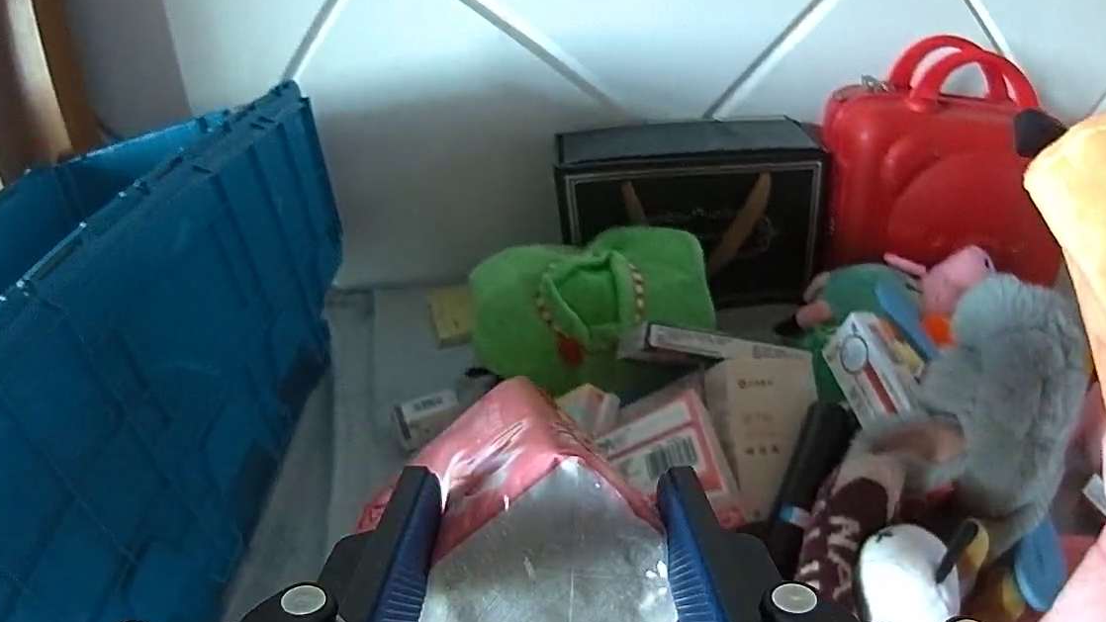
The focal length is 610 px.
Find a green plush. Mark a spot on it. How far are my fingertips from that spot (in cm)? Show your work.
Where the fingertips would meet: pixel (550, 481), depth: about 13.1 cm
Green plush: pixel (553, 310), depth: about 52.4 cm
Ahead = object depth - fingertip depth = 52.4 - 13.1 = 39.3 cm
Right of the fingertips: about 0.2 cm
Down from the fingertips: about -4.5 cm
Total distance = sqrt(ahead^2 + right^2 + down^2) = sqrt(39.3^2 + 0.2^2 + (-4.5)^2) = 39.6 cm
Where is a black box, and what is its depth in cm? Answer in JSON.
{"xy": [718, 180], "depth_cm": 57.4}
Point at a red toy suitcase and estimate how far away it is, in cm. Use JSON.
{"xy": [927, 171], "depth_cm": 49.1}
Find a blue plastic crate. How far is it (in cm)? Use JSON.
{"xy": [69, 479], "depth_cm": 22.6}
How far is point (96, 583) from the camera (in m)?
0.23
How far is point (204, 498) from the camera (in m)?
0.34
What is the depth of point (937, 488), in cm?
28.2
